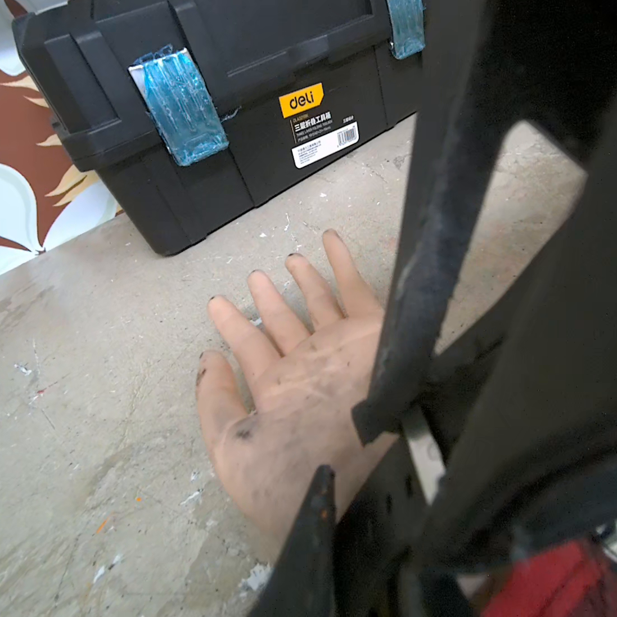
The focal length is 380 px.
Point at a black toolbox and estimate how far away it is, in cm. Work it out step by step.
Position in the image: (279, 18)
Edges: (61, 141), (394, 57)
Size in pixels = sqrt((394 - 61)^2 + (141 - 57)^2) = 343 px
Physical size ≈ 31.6 cm
Depth = focal length * physical size / size in pixels = 380 * 31.6 / 343 = 35.0 cm
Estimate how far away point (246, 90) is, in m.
0.33
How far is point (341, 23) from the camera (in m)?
0.37
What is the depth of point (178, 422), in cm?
20.7
